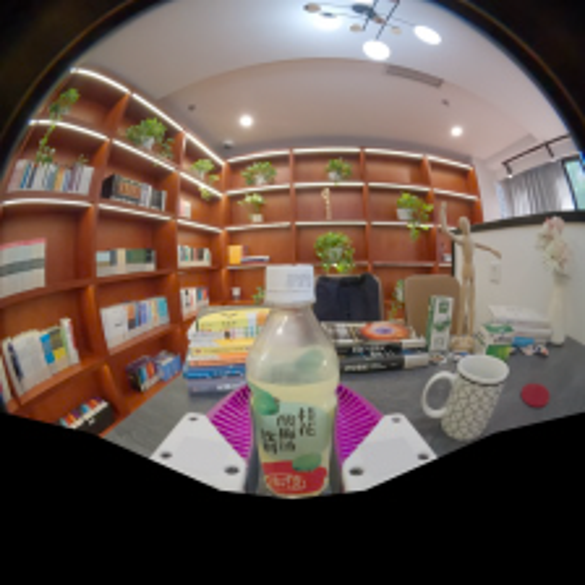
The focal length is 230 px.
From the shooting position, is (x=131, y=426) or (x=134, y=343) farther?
(x=134, y=343)

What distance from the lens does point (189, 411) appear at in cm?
28.4

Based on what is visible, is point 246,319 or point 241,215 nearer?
point 246,319

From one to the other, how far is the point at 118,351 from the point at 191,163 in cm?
209.6

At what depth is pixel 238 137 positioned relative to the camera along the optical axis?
2.100m

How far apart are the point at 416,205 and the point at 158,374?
2920 millimetres

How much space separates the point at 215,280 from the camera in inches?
105.36

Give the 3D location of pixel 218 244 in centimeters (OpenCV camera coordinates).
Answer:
(-92.1, -57.1, 262.7)

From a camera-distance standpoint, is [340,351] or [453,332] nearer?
[340,351]

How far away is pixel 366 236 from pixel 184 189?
200.8 centimetres

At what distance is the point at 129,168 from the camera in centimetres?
122.8

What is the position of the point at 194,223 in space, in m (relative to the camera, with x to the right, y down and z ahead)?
(-0.937, -0.640, 1.941)

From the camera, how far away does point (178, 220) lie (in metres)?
1.704

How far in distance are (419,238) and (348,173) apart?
1086 mm

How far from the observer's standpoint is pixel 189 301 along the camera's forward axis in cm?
211.2

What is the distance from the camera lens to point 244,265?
2.589 metres

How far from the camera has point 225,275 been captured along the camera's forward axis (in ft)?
8.665

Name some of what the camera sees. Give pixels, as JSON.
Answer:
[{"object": "dark tabletop", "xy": [536, 419]}]
